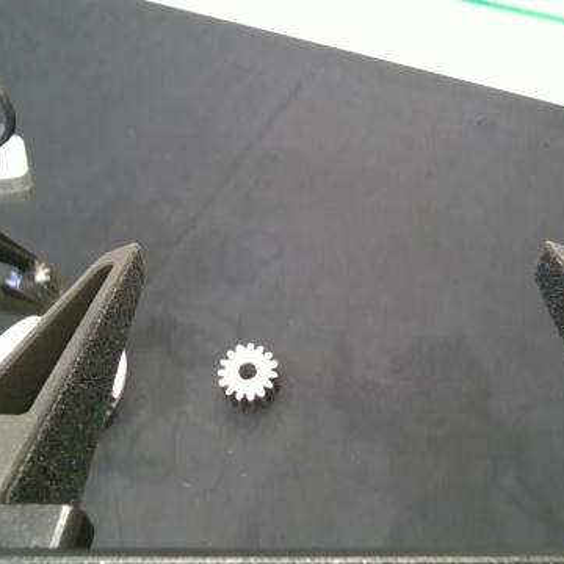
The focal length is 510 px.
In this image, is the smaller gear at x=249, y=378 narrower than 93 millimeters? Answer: Yes.
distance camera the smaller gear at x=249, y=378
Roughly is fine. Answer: That's 0.45 meters.
